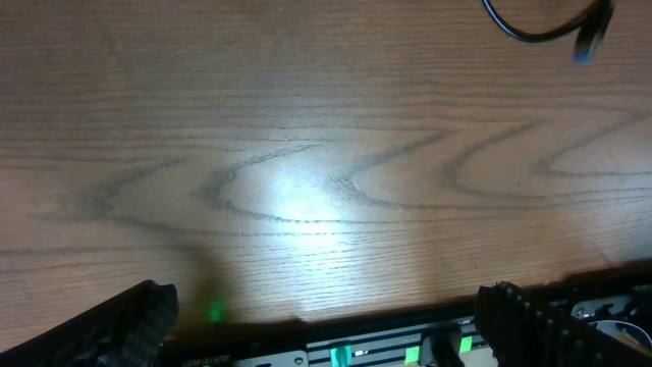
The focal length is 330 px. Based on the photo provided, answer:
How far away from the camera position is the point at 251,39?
226mm

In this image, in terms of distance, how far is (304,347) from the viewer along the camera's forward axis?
13.13 inches

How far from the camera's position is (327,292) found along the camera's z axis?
0.337 metres

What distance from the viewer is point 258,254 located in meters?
0.304

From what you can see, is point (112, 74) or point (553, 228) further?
point (553, 228)

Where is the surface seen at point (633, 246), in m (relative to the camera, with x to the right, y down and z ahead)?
(0.355, 0.073, 0.382)

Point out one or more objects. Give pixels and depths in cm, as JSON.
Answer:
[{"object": "plug", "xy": [589, 41], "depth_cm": 26.5}]

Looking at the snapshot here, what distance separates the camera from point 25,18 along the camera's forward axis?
20.2 centimetres

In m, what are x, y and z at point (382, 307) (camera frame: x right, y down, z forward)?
(0.059, 0.134, 0.359)

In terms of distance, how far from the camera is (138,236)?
0.276 m

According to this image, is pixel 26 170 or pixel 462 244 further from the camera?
pixel 462 244

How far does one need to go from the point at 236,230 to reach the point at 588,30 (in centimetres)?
33.2

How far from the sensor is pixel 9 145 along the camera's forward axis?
0.756ft

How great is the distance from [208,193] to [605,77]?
35.1 cm

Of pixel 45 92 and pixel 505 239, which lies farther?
pixel 505 239

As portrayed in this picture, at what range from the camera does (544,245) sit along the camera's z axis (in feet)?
1.175

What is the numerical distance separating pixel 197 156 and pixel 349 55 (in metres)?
0.138

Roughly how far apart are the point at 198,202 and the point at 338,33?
6.75 inches
